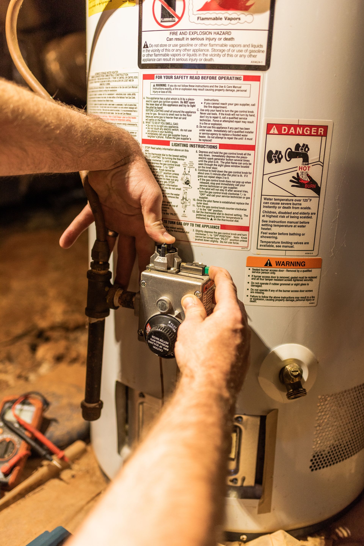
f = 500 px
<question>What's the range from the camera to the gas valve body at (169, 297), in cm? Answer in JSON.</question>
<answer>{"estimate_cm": 60.9}</answer>
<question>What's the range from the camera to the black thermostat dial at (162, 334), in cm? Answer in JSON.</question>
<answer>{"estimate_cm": 59.3}</answer>
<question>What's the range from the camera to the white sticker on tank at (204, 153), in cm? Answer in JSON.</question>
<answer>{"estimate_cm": 60.5}</answer>
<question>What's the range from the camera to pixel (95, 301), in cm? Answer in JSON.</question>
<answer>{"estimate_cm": 68.6}</answer>
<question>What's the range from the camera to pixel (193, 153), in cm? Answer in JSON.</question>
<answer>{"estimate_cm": 61.0}</answer>
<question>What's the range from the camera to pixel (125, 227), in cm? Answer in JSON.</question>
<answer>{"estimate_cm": 68.4}</answer>
